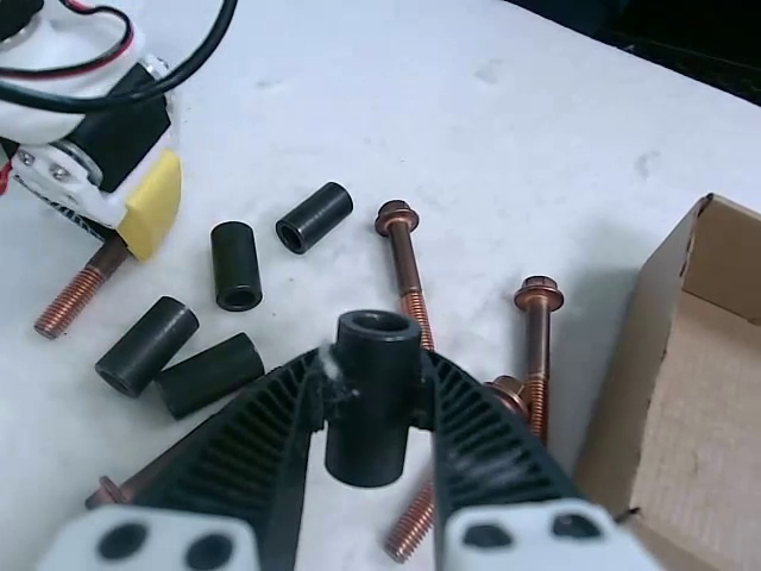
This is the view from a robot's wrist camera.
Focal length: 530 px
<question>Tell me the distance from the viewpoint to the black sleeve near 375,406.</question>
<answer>About 12.3 cm</answer>
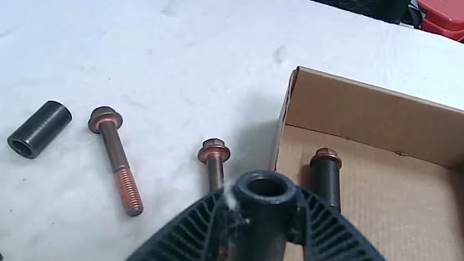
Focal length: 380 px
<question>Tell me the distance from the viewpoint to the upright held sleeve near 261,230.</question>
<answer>About 12.2 cm</answer>
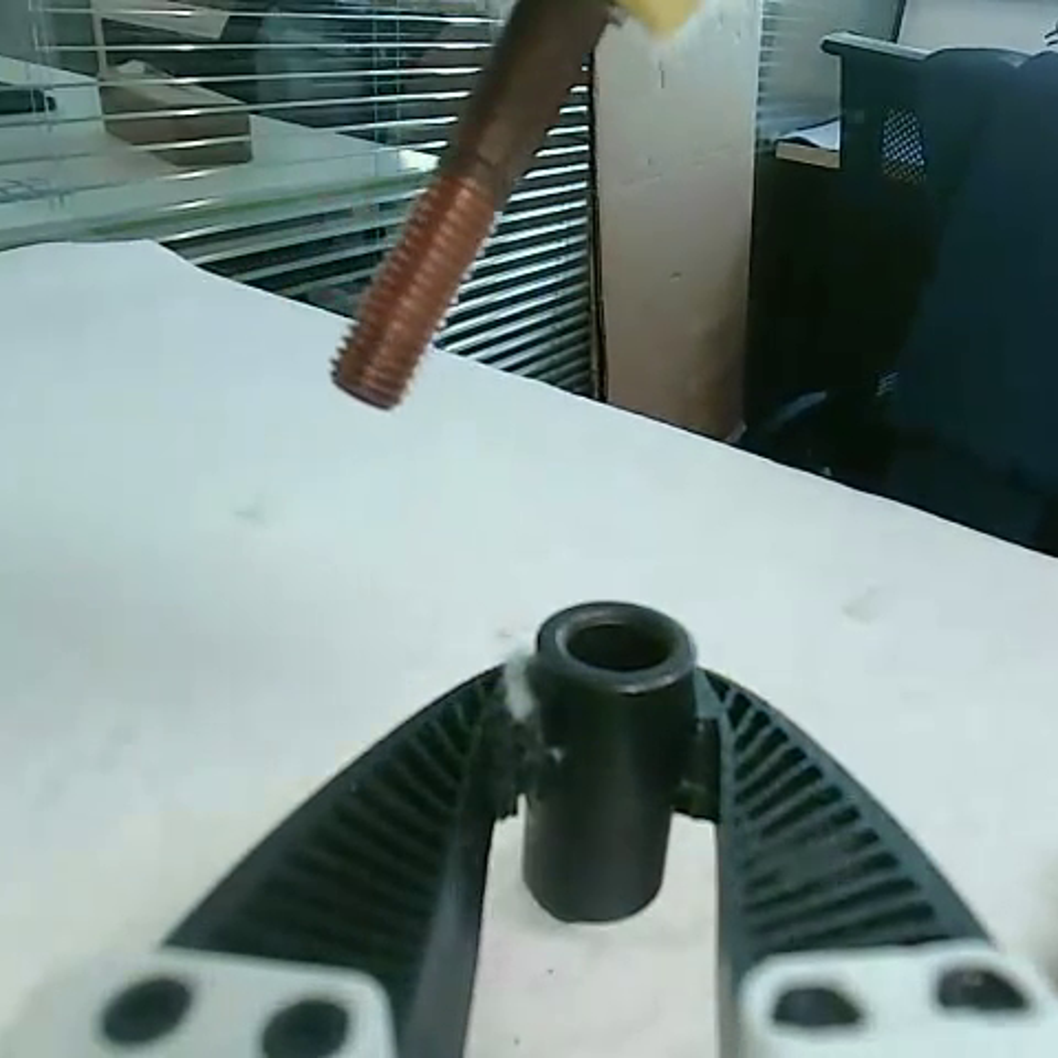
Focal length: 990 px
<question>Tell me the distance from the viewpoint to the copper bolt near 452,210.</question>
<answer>About 10.8 cm</answer>
